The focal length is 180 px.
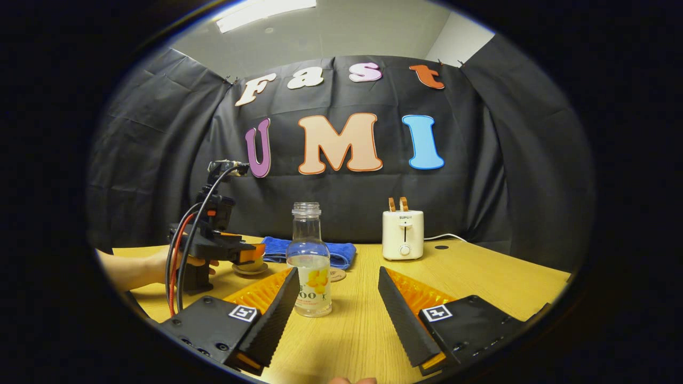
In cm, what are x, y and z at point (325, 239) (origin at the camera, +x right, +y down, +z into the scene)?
(-7.9, 22.9, 76.6)

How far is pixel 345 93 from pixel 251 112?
2.047 feet

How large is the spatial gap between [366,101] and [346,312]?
0.928m

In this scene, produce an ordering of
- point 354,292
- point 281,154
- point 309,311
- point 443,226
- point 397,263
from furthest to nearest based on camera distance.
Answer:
point 281,154
point 443,226
point 397,263
point 354,292
point 309,311

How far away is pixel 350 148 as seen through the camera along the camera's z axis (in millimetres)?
719

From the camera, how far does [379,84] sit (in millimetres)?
738

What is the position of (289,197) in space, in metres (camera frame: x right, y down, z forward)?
(-0.251, 0.007, 0.784)

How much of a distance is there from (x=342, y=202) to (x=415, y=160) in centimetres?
38.1

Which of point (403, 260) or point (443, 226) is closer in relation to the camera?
point (403, 260)

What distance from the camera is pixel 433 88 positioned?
26.81 inches

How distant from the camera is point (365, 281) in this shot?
33.6cm

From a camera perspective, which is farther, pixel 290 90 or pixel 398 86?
pixel 290 90

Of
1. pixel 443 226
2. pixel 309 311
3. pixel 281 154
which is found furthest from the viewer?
pixel 281 154

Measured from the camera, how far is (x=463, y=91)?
0.633 meters

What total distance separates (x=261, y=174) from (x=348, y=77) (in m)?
0.818

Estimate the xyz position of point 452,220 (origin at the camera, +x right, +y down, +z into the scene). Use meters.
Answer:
(0.491, 0.120, 0.637)

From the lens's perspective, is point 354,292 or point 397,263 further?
point 397,263

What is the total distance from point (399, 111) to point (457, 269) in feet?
2.548

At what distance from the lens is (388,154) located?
0.695m

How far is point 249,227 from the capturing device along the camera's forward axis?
2.749 feet

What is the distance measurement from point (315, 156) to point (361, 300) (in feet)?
2.176

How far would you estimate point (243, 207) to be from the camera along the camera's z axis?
2.739 feet

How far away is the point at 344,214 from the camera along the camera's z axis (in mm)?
735
